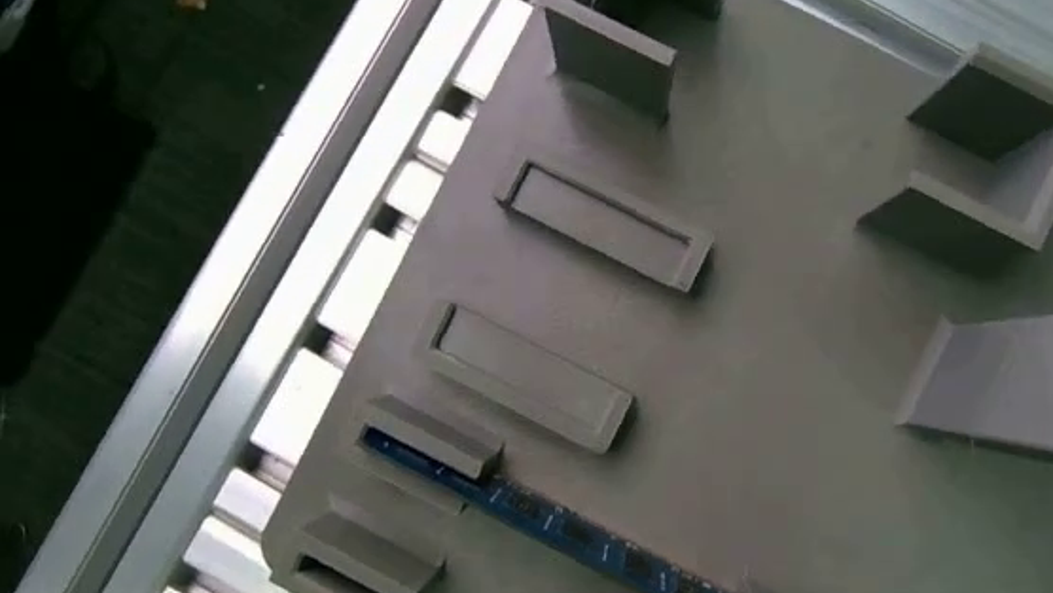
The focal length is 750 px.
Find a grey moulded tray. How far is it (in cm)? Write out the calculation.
Pixel: (1008, 133)
Edge pixels: (937, 259), (1030, 66)
Size in pixels = √((1030 - 937)² + (259 - 66)²) = 214 px
Actual size ≈ 5.1 cm
Depth = focal length × actual size / size in pixels = 750 × 5.1 / 214 = 17.9 cm
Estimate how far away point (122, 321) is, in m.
1.03
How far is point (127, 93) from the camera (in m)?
1.04
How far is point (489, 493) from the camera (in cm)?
18.6
